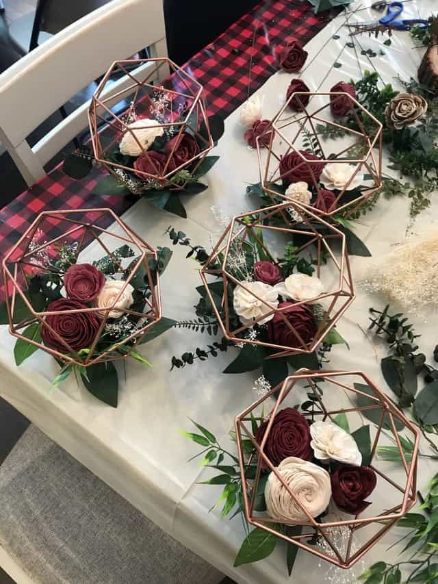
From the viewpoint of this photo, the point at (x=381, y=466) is 86.2 cm away.
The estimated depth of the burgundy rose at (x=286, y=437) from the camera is 77.8 cm.
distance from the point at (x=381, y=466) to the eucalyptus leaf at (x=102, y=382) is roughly 36.5 cm
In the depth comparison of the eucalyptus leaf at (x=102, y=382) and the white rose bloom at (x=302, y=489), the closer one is the white rose bloom.
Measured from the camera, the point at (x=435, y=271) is 94.9 cm away.
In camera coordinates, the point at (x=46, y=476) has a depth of 107.6 cm.
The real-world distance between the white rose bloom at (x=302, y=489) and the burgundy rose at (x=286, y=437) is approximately 6.1 cm.
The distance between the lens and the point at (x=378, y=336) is 96.1 cm.
